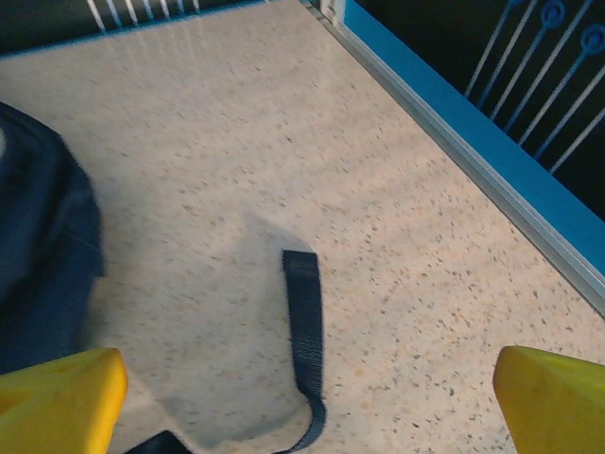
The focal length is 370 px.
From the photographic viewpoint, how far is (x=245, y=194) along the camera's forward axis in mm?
283

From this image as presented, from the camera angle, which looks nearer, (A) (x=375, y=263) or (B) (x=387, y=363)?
(B) (x=387, y=363)

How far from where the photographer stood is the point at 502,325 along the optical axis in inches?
9.10

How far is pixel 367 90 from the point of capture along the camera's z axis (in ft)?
1.172

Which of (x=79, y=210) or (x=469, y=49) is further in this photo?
(x=469, y=49)

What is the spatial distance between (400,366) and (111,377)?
0.170 meters

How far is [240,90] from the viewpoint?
1.156 ft

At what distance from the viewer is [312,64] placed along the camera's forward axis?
37.9 cm

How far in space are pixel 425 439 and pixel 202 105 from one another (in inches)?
12.23

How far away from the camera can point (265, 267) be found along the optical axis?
0.249 meters

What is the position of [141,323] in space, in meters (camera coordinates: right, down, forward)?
(-0.100, 0.057, 0.225)

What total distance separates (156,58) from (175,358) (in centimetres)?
31.1

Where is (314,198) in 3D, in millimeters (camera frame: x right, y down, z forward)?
(8, -25, 282)

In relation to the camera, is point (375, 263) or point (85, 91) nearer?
point (375, 263)

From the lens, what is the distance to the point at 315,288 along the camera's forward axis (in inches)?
9.37

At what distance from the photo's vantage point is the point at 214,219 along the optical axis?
269mm

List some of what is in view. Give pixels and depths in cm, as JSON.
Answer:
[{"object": "loose black strap", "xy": [304, 312], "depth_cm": 22.9}]

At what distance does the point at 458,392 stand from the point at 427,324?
41 mm
